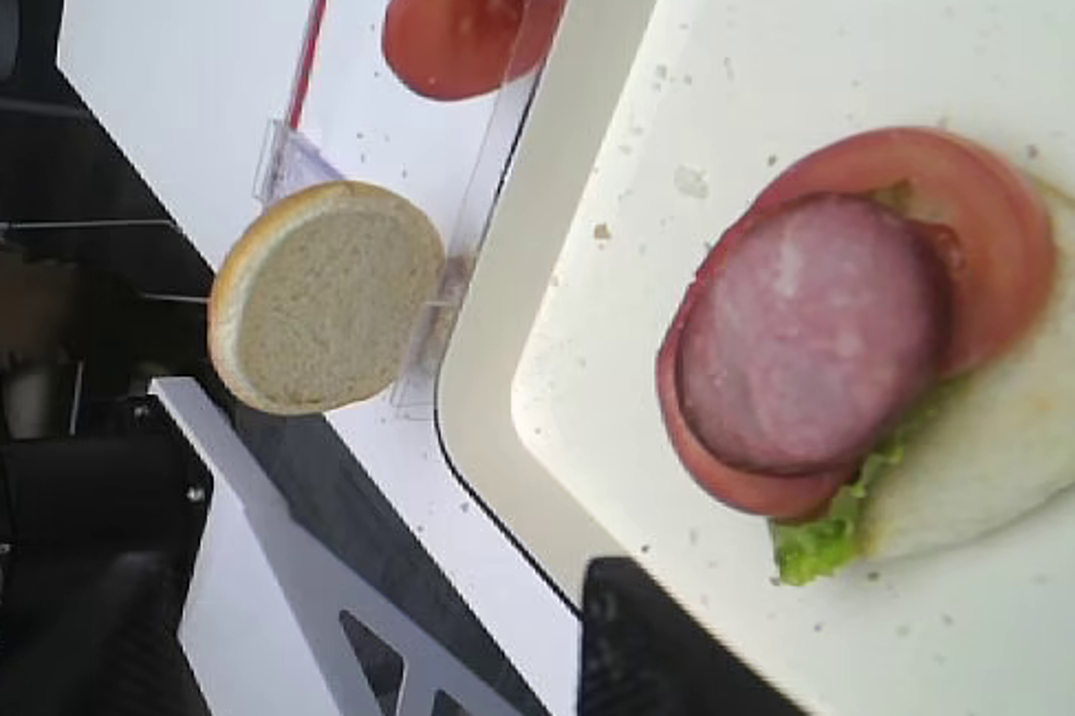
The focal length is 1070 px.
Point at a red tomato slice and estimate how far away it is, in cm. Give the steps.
Pixel: (974, 203)
Edges: (835, 144), (1035, 320)
Size in the image = √((1035 - 835)² + (320 - 144)²) = 266 px
Physical size ≈ 5.2 cm
Depth = focal length · physical size / size in the image = 1070 · 5.2 / 266 = 20.9 cm
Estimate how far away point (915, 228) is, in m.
0.209
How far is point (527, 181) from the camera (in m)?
0.319
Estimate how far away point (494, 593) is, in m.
0.366
